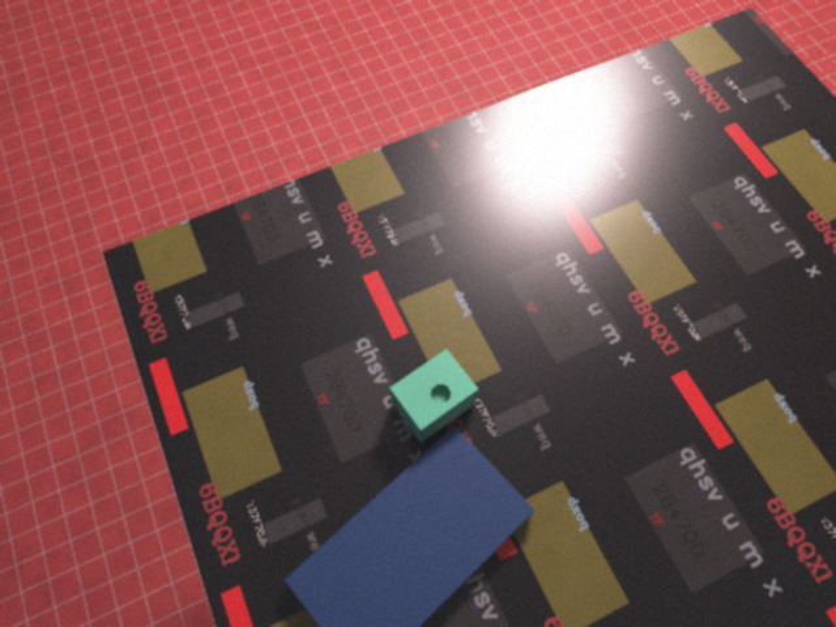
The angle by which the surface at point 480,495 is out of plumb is 90°.
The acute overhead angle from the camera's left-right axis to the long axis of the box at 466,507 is 42°.
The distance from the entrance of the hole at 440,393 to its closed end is 0.9 cm.
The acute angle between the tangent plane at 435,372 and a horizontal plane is 0°.
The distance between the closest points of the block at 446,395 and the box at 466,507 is 0.9 cm.
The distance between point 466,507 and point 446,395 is 10.3 cm.
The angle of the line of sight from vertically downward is 24°.
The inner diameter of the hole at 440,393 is 1.9 cm.
